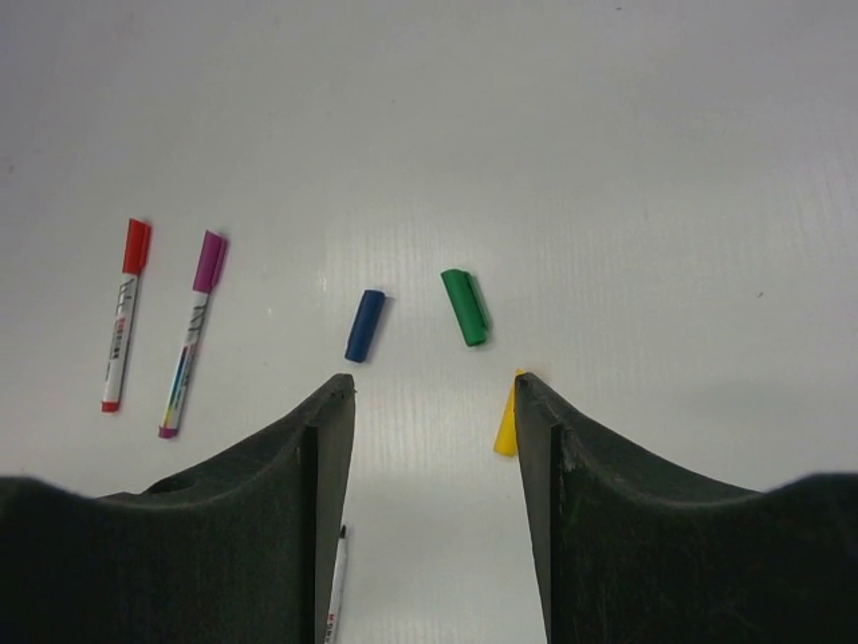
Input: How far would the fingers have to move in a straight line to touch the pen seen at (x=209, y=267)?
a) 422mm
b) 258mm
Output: b) 258mm
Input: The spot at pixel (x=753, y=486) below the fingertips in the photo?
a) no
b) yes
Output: b) yes
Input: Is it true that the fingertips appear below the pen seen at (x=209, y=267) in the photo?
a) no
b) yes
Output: b) yes
